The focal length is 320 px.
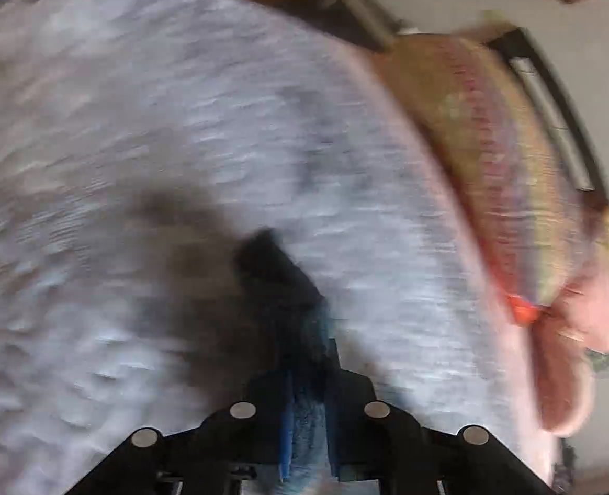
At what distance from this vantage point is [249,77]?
28.0 centimetres

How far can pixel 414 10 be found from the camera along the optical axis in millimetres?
1323

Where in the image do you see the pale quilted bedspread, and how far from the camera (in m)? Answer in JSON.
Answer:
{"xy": [99, 171], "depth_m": 0.147}

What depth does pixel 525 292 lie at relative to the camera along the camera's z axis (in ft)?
1.666

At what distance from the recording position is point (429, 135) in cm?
55.8

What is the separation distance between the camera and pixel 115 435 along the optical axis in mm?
106

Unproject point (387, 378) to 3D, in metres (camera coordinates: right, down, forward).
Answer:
(0.072, 0.113, 0.255)

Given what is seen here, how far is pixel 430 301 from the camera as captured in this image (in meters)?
0.372

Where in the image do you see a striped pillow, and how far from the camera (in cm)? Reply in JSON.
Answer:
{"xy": [507, 161], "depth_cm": 47.9}

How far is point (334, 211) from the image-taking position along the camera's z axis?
28.5 centimetres

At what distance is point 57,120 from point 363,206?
28.0 cm

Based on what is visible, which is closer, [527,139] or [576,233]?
[527,139]

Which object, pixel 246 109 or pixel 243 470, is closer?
pixel 243 470

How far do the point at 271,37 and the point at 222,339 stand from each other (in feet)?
1.225

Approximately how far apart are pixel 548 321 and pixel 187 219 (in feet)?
3.312

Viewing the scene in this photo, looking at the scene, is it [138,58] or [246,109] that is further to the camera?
[246,109]

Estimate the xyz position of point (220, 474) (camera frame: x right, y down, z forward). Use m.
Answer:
(-0.018, 0.047, 0.054)

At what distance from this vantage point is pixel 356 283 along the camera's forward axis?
0.884 feet

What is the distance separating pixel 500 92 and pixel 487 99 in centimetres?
6.0
